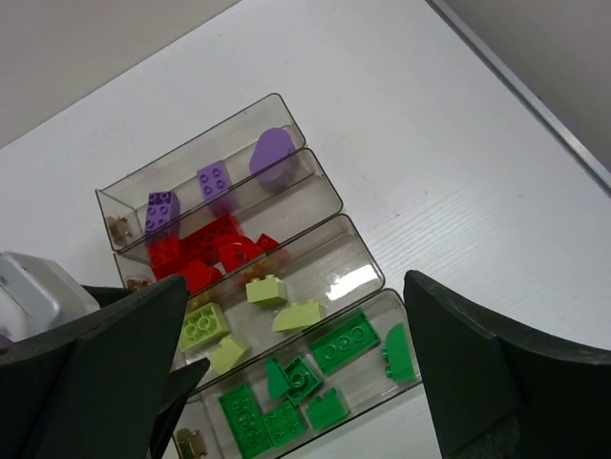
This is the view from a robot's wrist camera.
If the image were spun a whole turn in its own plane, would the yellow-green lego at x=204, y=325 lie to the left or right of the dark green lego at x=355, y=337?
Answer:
Left
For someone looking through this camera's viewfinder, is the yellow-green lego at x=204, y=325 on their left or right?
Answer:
Left
